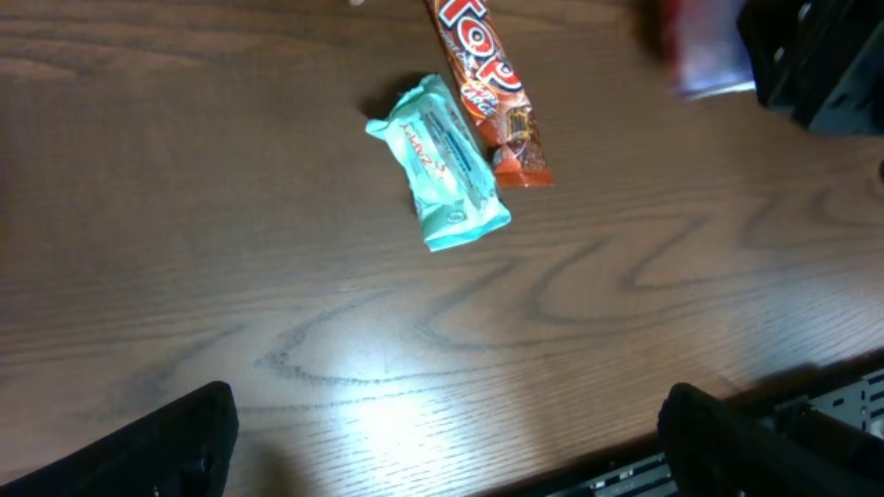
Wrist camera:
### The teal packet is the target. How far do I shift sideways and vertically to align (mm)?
It needs 14 mm to the left and 10 mm up.

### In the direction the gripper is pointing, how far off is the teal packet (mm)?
236 mm ahead.

